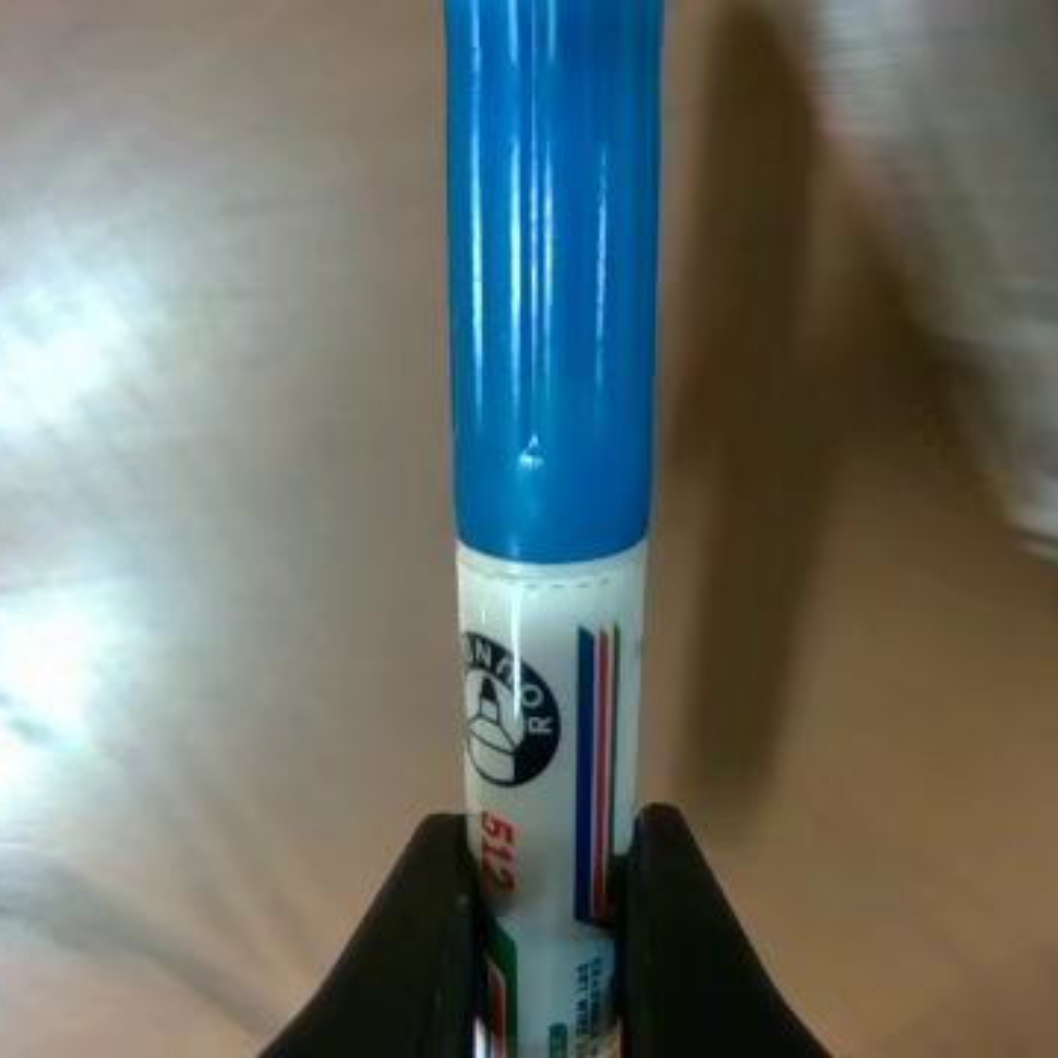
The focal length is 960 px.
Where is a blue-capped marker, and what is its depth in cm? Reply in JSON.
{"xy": [553, 60], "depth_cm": 6.3}
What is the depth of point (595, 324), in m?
0.067
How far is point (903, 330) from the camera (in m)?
0.139
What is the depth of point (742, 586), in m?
0.152
